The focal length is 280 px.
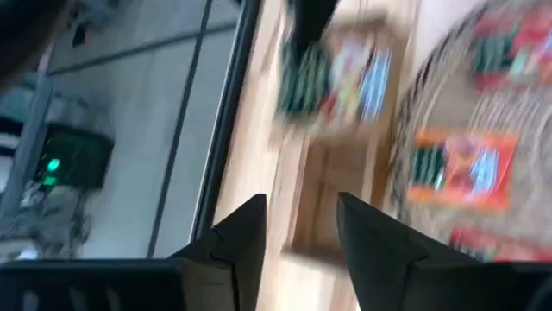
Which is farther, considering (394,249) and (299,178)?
(299,178)

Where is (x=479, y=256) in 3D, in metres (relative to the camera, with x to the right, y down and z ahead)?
(0.167, 0.080, 0.229)

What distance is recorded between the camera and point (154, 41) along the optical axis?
2.44 m

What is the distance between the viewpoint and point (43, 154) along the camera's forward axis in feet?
6.92

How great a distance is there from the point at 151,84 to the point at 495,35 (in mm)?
2470

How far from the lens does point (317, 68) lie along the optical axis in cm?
14.6

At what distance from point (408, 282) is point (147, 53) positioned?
2.85 m

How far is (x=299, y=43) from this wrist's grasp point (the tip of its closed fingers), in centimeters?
8.2

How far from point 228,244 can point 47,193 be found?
3.08 m

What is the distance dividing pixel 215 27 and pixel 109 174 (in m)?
1.53

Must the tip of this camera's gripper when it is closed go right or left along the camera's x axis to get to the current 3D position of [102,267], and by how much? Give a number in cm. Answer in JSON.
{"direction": "left", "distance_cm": 3.2}

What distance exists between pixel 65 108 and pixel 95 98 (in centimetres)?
67.9

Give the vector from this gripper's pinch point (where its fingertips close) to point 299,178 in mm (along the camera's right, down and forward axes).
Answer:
(13, 2, 185)

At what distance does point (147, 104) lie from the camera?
7.476 ft

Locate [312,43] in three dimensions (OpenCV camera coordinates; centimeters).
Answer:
(1.8, -5.8, 14.1)

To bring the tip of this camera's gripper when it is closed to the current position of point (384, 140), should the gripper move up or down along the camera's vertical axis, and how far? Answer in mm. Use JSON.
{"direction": "up", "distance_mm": 37}

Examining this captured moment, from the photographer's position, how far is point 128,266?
3.5 centimetres

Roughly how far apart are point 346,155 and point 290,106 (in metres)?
0.18

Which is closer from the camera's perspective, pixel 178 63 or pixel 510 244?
pixel 510 244

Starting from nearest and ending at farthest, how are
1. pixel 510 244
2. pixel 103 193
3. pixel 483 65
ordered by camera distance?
pixel 510 244, pixel 483 65, pixel 103 193

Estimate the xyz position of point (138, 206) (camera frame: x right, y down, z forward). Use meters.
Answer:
(-1.027, 0.356, 2.060)

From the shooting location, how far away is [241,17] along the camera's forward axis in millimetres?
464

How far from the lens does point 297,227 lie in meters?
0.29

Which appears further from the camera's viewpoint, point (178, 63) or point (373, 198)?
point (178, 63)

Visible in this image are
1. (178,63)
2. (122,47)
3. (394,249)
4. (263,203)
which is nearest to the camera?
(394,249)

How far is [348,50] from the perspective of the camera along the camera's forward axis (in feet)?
0.91

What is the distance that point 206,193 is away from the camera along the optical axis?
41.9 centimetres
